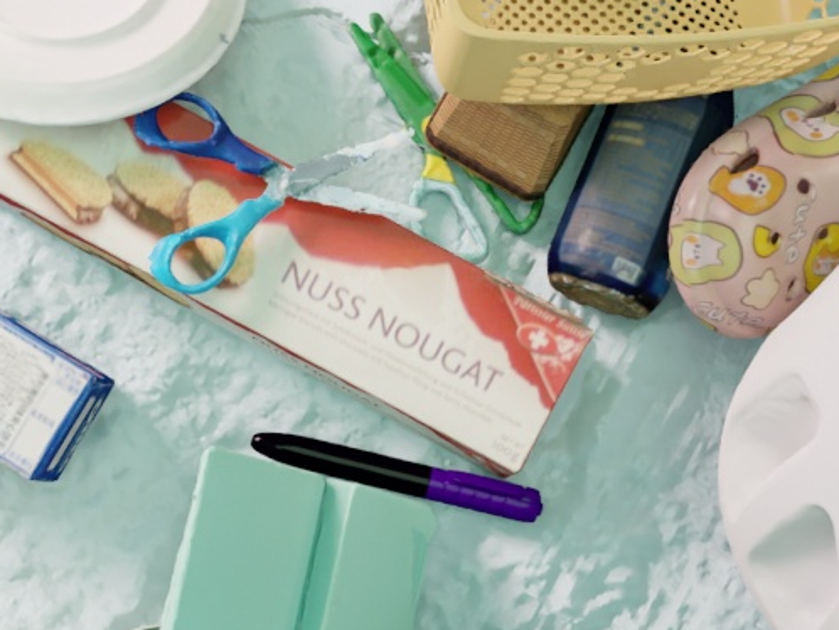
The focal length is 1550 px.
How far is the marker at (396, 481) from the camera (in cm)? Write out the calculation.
Opposite edges: (250, 440), (542, 508)
Actual size parallel to the image plane: about 13.4 cm
Apparent size = sqrt((542 - 250)^2 + (508 - 440)^2) = 300 px
Distance = focal length * actual size / apparent size = 1550 * 13.4 / 300 = 69.2 cm
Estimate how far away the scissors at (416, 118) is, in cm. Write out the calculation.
Opposite edges: (348, 27), (529, 232)
Actual size parallel to the image plane: about 12.5 cm
Apparent size = sqrt((529 - 348)^2 + (232 - 27)^2) = 273 px
Distance = focal length * actual size / apparent size = 1550 * 12.5 / 273 = 71.0 cm
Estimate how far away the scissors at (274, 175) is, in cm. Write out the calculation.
Opposite edges: (138, 135), (409, 135)
Actual size parallel to the image plane: about 11.5 cm
Apparent size = 409 - 138 = 271 px
Distance = focal length * actual size / apparent size = 1550 * 11.5 / 271 = 65.8 cm
